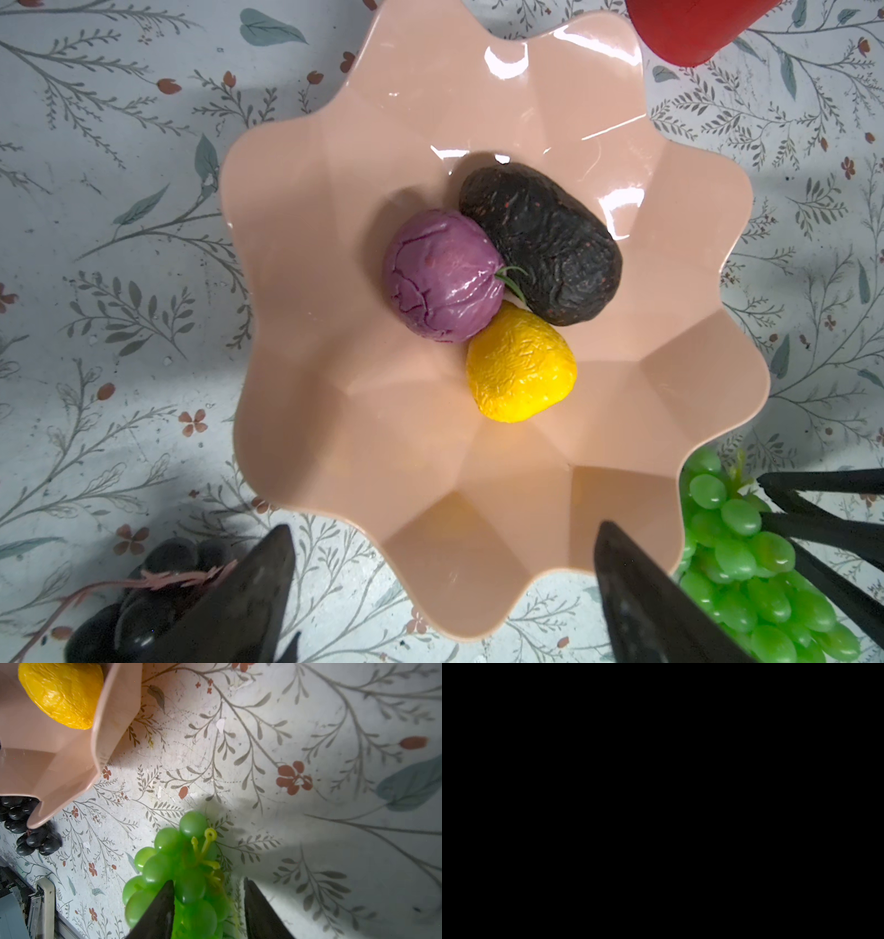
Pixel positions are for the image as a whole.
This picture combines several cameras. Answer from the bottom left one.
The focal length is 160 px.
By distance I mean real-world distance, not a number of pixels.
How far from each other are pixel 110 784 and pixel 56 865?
201mm

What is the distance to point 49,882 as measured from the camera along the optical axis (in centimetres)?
25.5

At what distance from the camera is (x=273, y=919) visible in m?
0.07

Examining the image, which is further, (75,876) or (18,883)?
(18,883)

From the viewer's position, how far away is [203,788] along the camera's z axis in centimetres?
12.3

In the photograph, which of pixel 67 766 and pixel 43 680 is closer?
pixel 43 680

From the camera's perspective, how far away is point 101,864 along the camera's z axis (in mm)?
191

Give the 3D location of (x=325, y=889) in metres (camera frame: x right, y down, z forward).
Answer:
(0.060, 0.048, 0.099)

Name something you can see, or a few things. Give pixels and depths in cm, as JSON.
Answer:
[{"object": "lemon", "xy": [61, 693], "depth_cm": 10.9}, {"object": "fruit bowl", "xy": [61, 763], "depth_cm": 14.5}]

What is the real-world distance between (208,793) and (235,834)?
0.112 feet

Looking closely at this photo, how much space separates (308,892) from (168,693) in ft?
0.54

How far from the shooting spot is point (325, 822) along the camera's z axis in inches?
3.74

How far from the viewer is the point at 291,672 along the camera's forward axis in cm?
9.2

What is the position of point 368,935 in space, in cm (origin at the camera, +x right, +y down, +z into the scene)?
(7.8, 6.7, 9.4)

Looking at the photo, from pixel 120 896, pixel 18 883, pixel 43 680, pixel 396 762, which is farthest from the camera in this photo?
pixel 18 883

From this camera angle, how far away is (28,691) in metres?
0.11

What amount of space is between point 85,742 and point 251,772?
0.16m

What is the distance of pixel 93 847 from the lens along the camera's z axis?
0.639 ft
